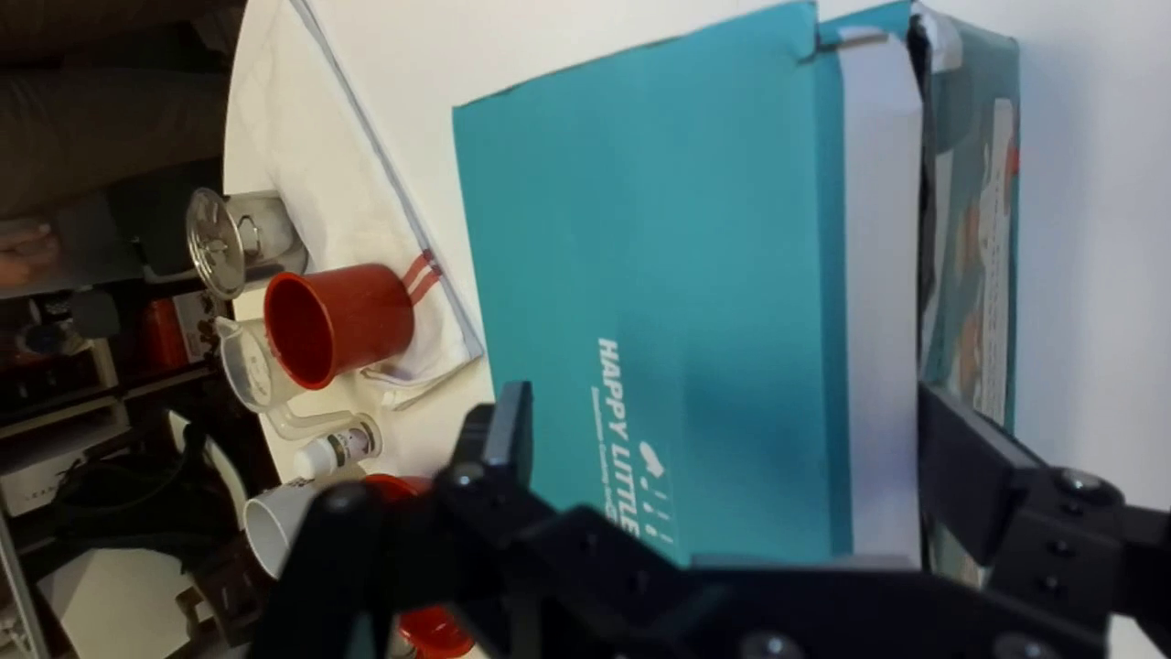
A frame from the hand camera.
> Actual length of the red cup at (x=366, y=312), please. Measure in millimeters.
119 mm
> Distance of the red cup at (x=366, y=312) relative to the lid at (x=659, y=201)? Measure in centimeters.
38.2 cm
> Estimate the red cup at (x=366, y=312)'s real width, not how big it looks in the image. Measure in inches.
3.1 in
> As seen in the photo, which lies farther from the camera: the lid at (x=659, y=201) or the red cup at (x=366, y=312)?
the red cup
